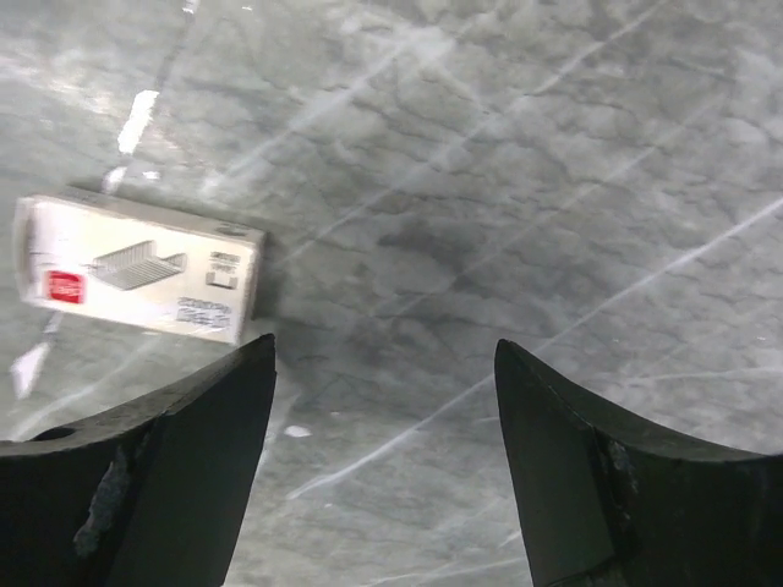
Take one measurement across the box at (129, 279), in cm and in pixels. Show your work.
Actual span ≈ 3.3 cm
Edge pixels: (121, 322), (145, 204)
Span in pixels = √((145 − 121)² + (322 − 204)²) = 120 px
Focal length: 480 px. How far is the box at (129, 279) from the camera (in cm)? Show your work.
Depth = focal length × actual span ÷ span in pixels = 480 × 3.3 ÷ 120 = 13.2 cm
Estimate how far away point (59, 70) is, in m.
0.12
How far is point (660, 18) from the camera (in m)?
0.13
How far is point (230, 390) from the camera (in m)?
0.11
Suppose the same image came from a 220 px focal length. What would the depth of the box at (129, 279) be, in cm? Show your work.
Depth = focal length × actual span ÷ span in pixels = 220 × 3.3 ÷ 120 = 6.0 cm
